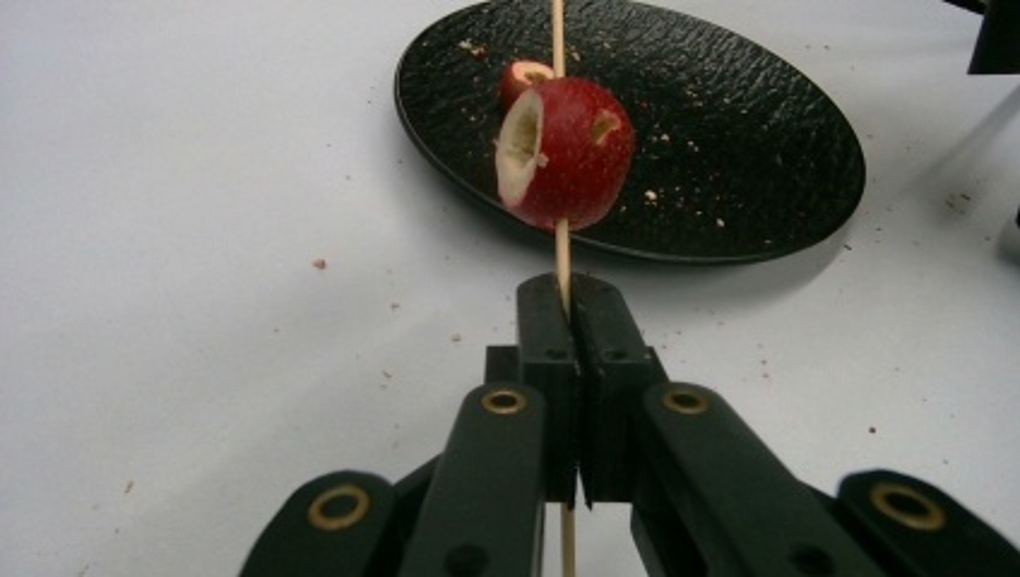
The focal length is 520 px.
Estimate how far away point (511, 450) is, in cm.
6.2
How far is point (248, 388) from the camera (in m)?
0.151
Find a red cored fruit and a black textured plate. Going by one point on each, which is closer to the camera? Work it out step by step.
Red cored fruit: at (564, 147), depth ≈ 8.4 cm
Black textured plate: at (744, 179), depth ≈ 22.4 cm
Comparison: 8.4 < 22.4
Answer: red cored fruit
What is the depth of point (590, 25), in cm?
29.2
